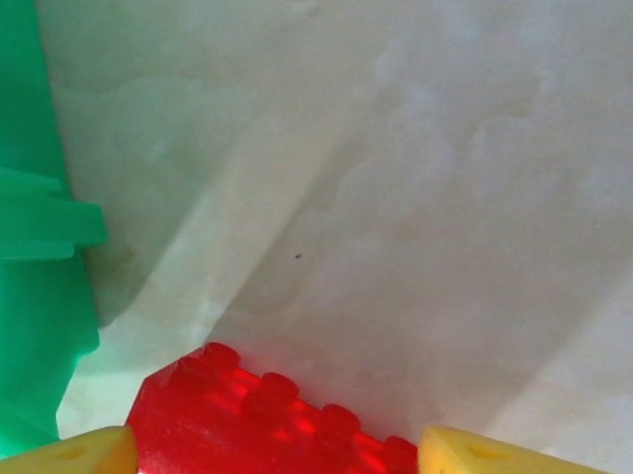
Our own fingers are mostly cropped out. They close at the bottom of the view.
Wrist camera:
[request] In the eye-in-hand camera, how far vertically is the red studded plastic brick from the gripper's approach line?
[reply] down 0.005 m
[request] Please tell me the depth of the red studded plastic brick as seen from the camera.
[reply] 0.095 m
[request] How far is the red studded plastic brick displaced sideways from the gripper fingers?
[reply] right 0.002 m
